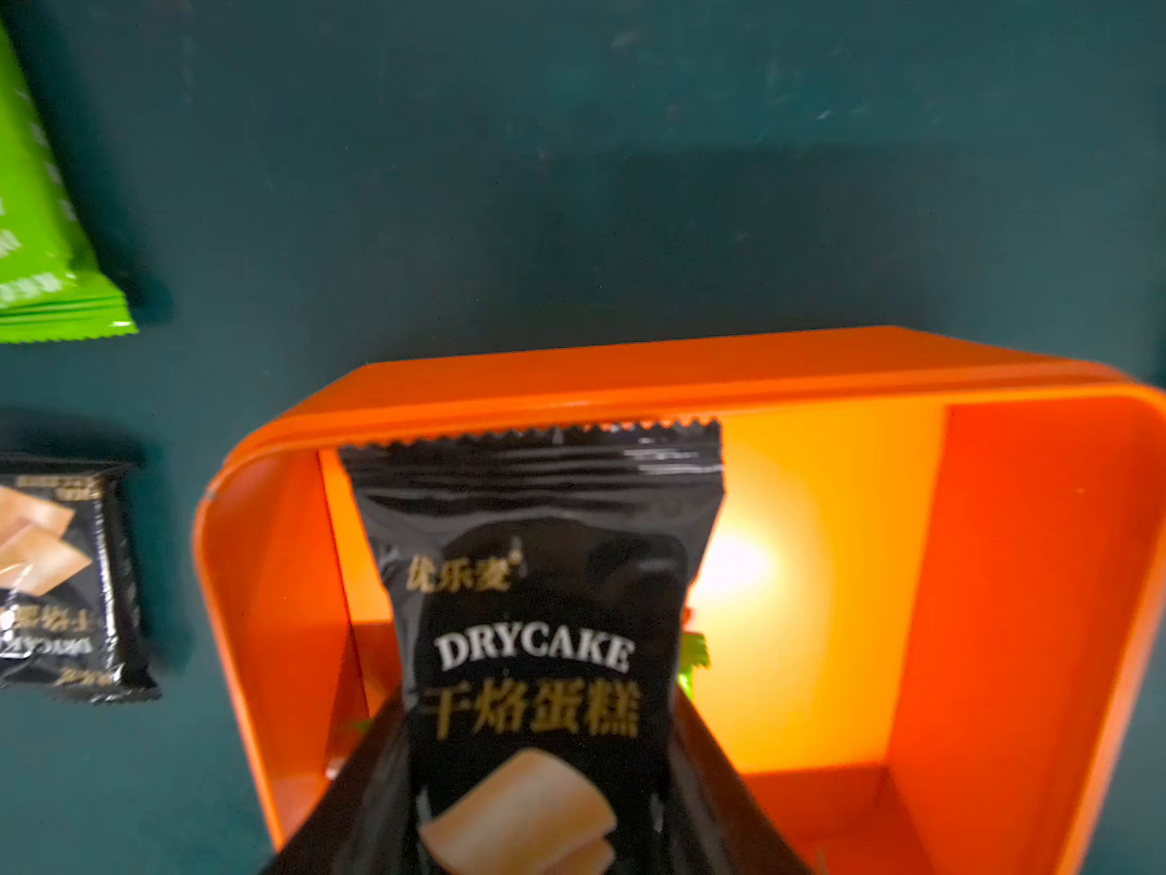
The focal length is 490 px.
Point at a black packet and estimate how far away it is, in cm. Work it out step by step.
Position in the image: (20, 515)
Edges: (11, 451), (42, 686)
Span in pixels = √((42 - 11)² + (686 - 451)²) = 237 px
Actual span ≈ 6.7 cm
Distance from the camera = focal length · actual span / span in pixels = 490 · 6.7 / 237 = 13.9 cm
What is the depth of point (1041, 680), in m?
0.113
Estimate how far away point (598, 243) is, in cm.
12.8
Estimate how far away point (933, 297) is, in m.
0.133
